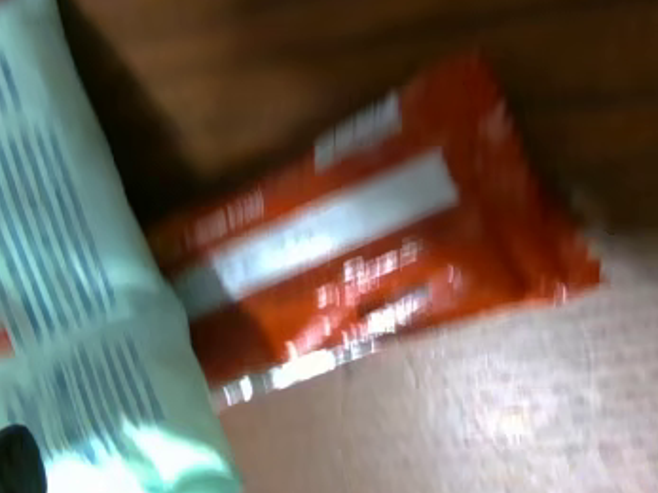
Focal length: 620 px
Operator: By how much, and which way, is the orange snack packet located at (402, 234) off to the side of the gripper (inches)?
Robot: right: 0.5
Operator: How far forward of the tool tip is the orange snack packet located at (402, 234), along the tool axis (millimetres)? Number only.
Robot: 32
